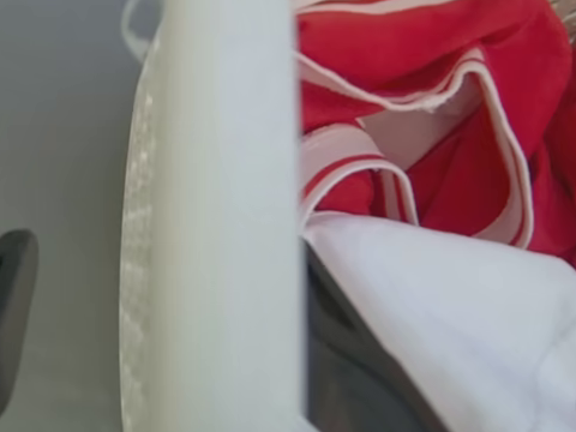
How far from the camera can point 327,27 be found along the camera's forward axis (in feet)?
0.499

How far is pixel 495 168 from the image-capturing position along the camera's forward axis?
185mm

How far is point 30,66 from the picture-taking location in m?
0.187

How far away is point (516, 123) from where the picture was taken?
0.179m

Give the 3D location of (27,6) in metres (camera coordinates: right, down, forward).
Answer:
(-0.088, -0.073, 0.187)

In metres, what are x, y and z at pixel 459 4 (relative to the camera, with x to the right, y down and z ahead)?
(0.041, -0.053, 0.160)

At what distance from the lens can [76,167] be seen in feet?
0.621

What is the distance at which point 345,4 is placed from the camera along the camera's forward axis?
0.153 meters

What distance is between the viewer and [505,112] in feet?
0.577

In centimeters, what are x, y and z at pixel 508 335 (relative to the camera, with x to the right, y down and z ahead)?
(4.9, 2.7, 15.1)

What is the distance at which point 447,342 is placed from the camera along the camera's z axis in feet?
0.464

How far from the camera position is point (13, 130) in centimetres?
18.3
